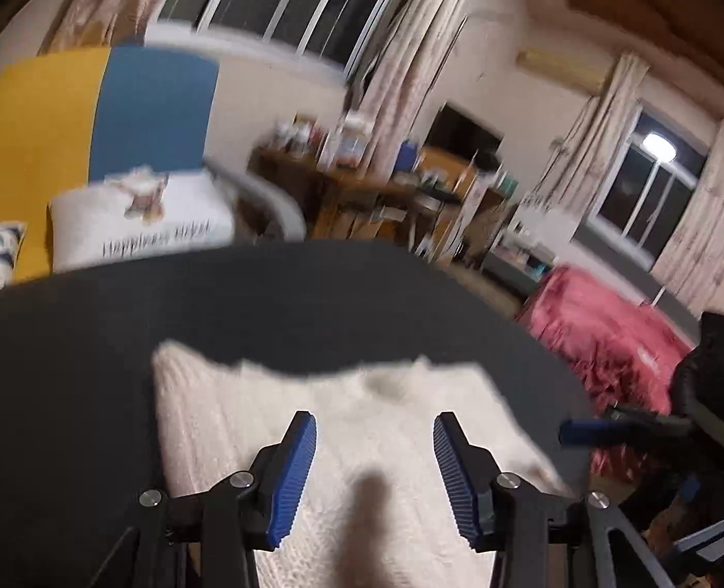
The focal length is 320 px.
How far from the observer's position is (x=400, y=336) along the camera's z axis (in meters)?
0.380

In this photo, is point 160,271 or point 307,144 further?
point 307,144

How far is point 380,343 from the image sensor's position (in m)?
0.352

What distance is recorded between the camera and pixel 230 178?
0.802m

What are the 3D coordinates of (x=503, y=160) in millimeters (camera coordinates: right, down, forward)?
(1257, -1253, 2529)

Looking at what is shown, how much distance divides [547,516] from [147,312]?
334 mm

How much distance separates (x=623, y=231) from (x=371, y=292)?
2.771 metres

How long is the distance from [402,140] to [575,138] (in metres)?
1.805

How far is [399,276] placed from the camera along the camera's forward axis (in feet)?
1.746

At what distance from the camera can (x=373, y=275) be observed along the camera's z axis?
19.74 inches

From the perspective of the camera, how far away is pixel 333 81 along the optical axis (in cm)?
138.5

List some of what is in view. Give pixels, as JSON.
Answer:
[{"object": "white sweater", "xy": [360, 469]}]

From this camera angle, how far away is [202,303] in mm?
305

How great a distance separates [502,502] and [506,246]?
275.3 centimetres

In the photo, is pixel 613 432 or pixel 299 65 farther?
pixel 299 65

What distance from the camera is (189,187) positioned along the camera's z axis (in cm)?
73.9

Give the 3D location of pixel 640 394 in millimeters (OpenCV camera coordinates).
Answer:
(800, 256, 619)

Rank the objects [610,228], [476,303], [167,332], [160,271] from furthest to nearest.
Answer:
[610,228], [476,303], [160,271], [167,332]
